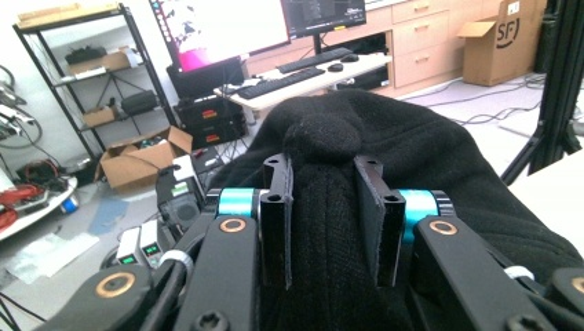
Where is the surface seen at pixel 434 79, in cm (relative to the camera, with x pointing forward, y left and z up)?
(297.0, -143.7, 85.3)

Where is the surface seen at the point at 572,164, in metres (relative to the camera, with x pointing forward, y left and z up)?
(0.515, -0.489, 0.000)

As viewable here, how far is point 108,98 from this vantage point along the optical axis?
2631mm

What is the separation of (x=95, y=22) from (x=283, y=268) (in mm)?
3007

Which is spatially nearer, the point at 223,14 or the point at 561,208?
the point at 561,208

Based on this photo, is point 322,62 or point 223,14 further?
point 322,62

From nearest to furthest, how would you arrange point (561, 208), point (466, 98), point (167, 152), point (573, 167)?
point (561, 208) < point (573, 167) < point (167, 152) < point (466, 98)

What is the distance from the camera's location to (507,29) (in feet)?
8.20

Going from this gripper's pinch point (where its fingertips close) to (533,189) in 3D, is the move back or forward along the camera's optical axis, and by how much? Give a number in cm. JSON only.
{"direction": "forward", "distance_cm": 36.5}

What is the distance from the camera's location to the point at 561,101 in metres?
1.16

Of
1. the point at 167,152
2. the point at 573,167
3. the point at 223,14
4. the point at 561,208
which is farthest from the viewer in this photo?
the point at 167,152

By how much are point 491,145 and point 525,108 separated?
664 mm

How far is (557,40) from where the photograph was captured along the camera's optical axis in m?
1.10

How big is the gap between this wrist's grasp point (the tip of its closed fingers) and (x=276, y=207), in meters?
0.04

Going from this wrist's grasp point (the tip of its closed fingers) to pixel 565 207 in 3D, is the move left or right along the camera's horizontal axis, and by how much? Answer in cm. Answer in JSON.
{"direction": "right", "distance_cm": 38.7}

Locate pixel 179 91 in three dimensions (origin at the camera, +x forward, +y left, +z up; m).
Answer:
(2.706, 1.012, 0.662)

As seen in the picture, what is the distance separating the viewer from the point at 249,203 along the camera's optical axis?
0.08m

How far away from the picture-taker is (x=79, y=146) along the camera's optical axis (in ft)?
8.48

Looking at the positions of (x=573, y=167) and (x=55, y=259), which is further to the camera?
(x=55, y=259)

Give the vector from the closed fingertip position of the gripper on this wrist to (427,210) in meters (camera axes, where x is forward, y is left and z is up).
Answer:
(-0.033, -0.026, -0.005)

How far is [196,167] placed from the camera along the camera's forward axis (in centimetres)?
157.8

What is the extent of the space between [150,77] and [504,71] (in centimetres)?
311.3

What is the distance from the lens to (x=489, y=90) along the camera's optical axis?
8.646ft

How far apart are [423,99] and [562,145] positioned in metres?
1.58

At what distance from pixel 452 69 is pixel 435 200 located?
3442mm

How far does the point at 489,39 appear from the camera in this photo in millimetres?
2533

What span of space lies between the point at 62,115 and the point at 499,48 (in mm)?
3745
